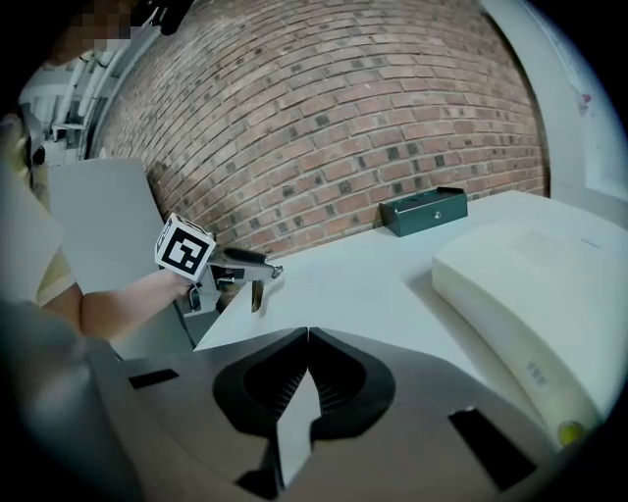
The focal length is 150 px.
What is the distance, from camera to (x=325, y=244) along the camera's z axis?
0.550 metres

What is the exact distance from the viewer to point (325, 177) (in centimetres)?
46.5

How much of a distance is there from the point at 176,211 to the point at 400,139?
39.23 inches

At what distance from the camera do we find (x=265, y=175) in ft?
1.564

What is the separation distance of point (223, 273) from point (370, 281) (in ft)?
0.863

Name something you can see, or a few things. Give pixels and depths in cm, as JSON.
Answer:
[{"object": "clip", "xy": [254, 295], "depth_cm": 27.9}]

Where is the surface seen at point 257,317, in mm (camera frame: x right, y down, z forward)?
(-118, 137, 302)

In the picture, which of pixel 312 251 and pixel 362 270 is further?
pixel 312 251

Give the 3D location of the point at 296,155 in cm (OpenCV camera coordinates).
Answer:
(-4.8, -33.2, 43.9)

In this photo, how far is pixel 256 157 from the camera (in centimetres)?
45.1

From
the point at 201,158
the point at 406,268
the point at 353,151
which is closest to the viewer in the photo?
the point at 406,268

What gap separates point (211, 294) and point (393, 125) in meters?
0.671

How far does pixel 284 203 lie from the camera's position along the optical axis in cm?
51.5

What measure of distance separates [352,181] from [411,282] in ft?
1.235

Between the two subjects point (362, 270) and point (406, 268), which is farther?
point (362, 270)

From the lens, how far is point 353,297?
0.833ft

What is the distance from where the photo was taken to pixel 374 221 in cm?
50.4

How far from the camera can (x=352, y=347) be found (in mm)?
75
